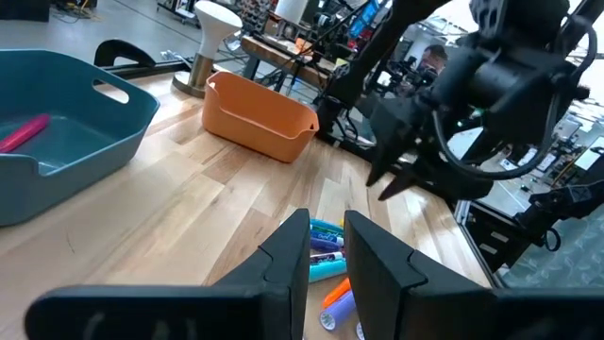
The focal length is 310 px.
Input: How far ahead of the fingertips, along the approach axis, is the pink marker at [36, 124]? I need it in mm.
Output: 236
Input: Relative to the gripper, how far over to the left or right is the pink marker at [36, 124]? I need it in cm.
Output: left 30.8
